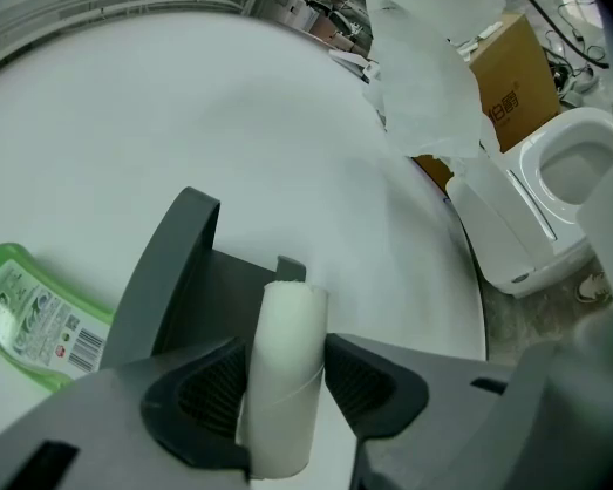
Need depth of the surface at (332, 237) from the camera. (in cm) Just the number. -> 25.8
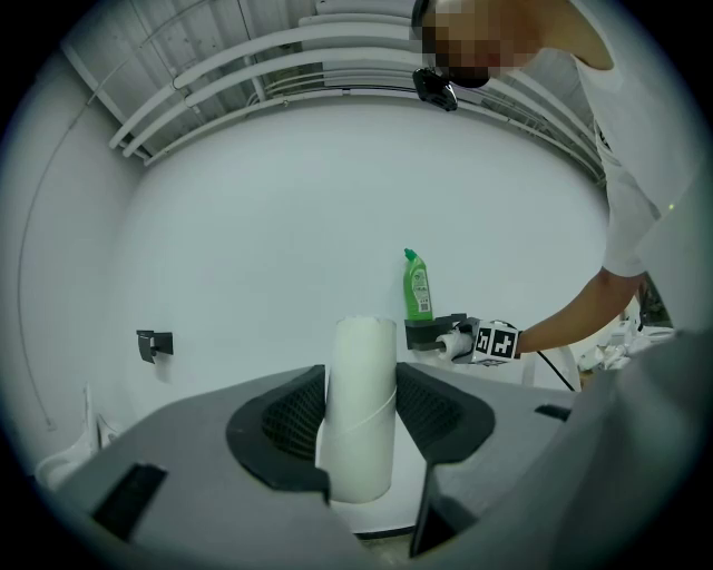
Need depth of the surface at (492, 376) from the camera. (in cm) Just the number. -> 48.0
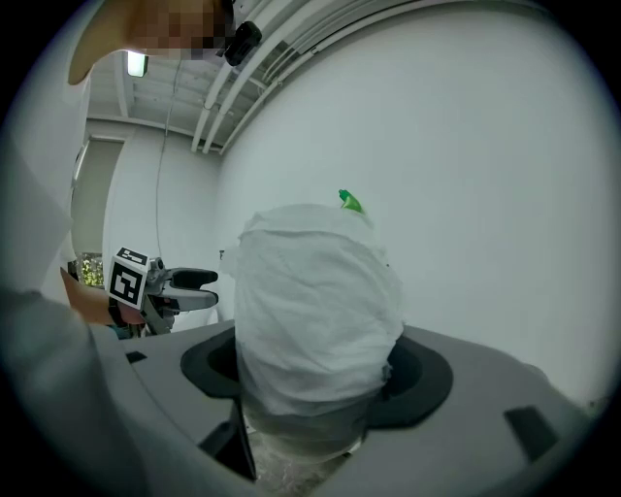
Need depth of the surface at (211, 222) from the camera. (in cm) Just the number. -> 193.9
